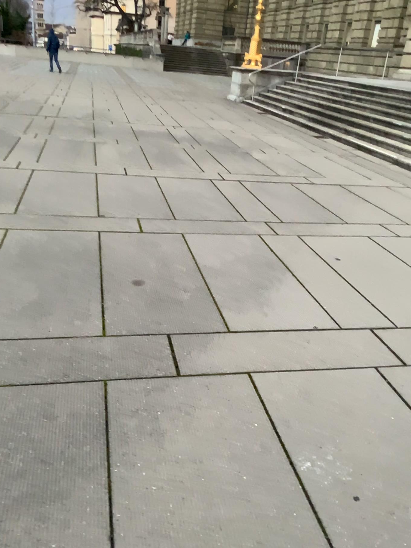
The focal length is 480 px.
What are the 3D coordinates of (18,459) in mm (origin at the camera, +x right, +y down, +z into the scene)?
(-720, 711, 1840)

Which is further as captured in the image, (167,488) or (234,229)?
(234,229)

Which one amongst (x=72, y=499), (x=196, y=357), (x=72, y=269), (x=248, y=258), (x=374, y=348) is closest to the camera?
(x=72, y=499)

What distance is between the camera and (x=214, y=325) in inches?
115

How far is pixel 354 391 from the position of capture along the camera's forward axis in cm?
246

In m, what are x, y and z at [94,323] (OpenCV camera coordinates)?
(-0.65, 0.29, 2.79)

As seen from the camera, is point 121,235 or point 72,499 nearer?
point 72,499

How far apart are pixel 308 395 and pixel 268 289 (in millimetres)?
1165

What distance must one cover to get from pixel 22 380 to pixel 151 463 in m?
0.79

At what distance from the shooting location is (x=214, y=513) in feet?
5.67

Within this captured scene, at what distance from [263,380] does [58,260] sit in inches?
73.0

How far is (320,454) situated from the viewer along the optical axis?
204 cm

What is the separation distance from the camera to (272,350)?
2.74 metres

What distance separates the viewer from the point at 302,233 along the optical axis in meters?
4.63

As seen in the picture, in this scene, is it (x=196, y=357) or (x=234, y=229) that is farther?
(x=234, y=229)

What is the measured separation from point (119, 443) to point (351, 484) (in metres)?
0.95

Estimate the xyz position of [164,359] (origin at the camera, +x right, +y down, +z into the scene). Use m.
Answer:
(-0.22, 0.46, 2.55)

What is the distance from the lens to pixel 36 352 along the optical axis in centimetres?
248

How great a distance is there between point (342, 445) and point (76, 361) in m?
1.34

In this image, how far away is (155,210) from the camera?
4.73 meters

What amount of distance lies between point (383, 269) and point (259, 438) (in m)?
2.43

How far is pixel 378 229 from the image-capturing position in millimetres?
4964

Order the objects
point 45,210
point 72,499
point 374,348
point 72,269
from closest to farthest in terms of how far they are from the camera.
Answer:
point 72,499 → point 374,348 → point 72,269 → point 45,210
